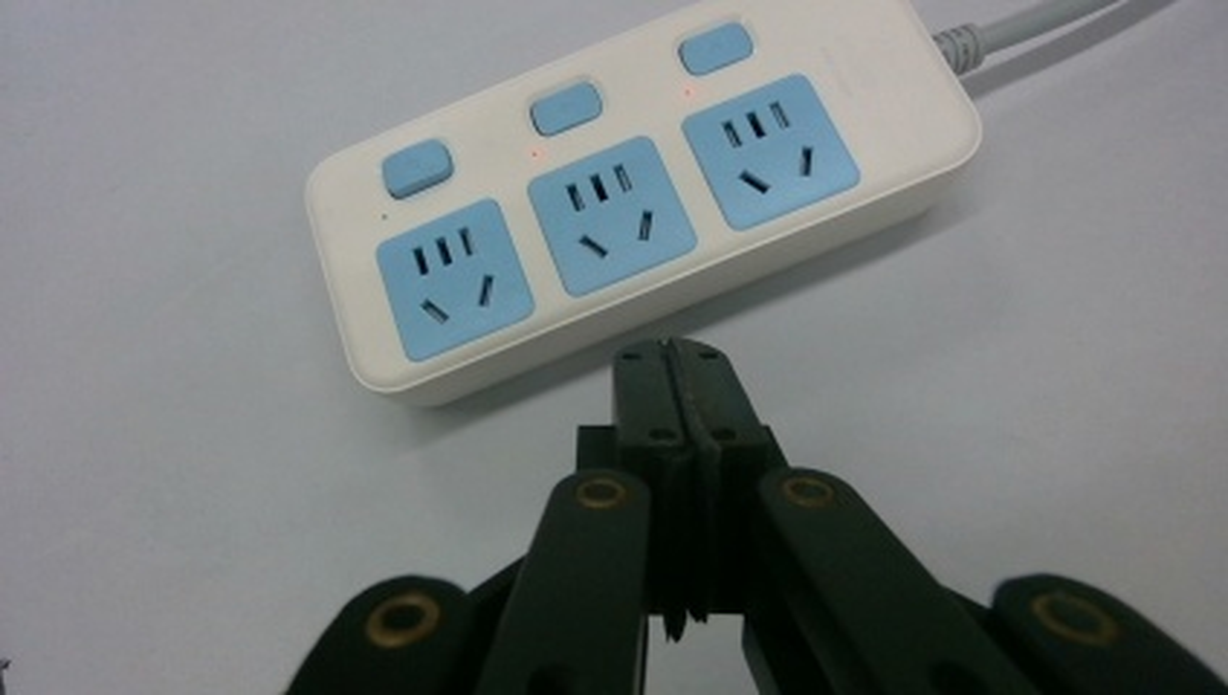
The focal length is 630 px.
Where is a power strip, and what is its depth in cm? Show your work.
Pixel: (751, 131)
Edge pixels: (334, 298), (939, 56)
Apparent size = sqrt((939 - 334)**2 + (298 - 56)**2) = 652 px
True size ~ 16.3 cm
Distance from the camera = focal length * true size / apparent size = 630 * 16.3 / 652 = 15.8 cm
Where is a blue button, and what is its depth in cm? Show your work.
Pixel: (722, 47)
Edge pixels: (685, 61), (747, 36)
Apparent size = sqrt((747 - 685)**2 + (61 - 36)**2) = 67 px
True size ~ 1.7 cm
Distance from the camera = focal length * true size / apparent size = 630 * 1.7 / 67 = 16.0 cm
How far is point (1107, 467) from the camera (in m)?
0.160
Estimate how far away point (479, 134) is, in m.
0.165
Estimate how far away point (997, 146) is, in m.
0.182
